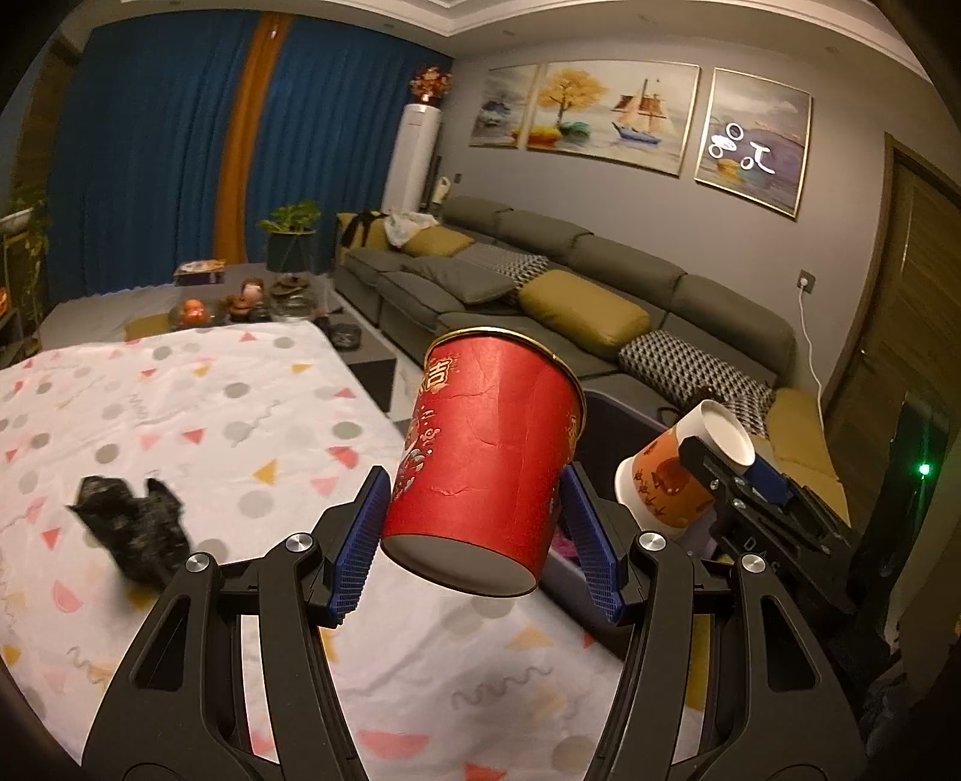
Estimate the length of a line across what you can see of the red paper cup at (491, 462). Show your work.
True size ≈ 4.9 cm
Endpoints: (405, 441), (559, 479)
Apparent size = √((559 − 405)² + (479 − 441)²) = 159 px
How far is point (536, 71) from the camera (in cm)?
204.0
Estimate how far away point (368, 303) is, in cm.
221.6
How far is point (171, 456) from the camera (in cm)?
25.7
